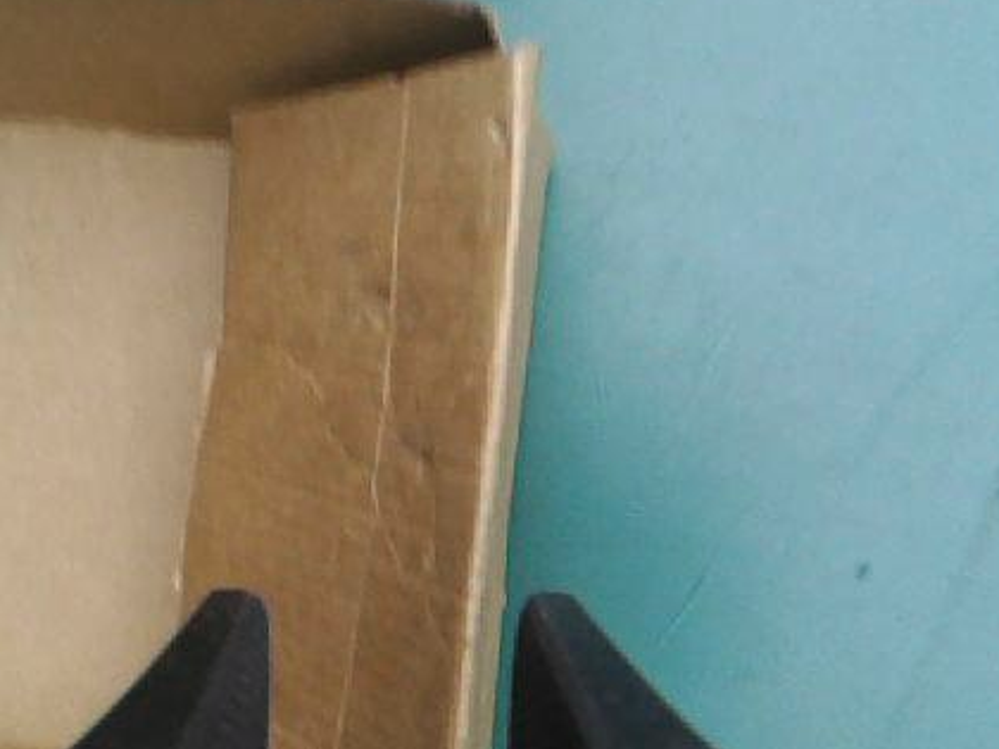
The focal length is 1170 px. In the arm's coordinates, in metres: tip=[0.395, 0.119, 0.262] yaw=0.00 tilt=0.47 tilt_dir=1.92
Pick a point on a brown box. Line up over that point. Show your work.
Brown box: at (70, 298)
Where the gripper would land: (496, 548)
Gap right in the image ≈ -0.116 m
Gap up in the image ≈ 0.064 m
Image right, in the arm's axes = (cos(yaw), sin(yaw)) = (cos(0.00), sin(0.00)) = (1.000, 0.000)
Image up, in the arm's axes = (-sin(yaw), cos(yaw)) = (0.000, 1.000)
Move = gap right × image right + gap up × image up = -0.116 × (1.000, 0.000) + 0.064 × (0.000, 1.000) = (-0.116, 0.064) m
Goal = tip + move = (0.395, 0.119) + (-0.116, 0.064) = (0.279, 0.183) m
Distance to move = √((-0.116)² + 0.064²) = 0.132 m
Lined up before the move (within 0.02 m)? 0.132 ≥ 0.02, so no
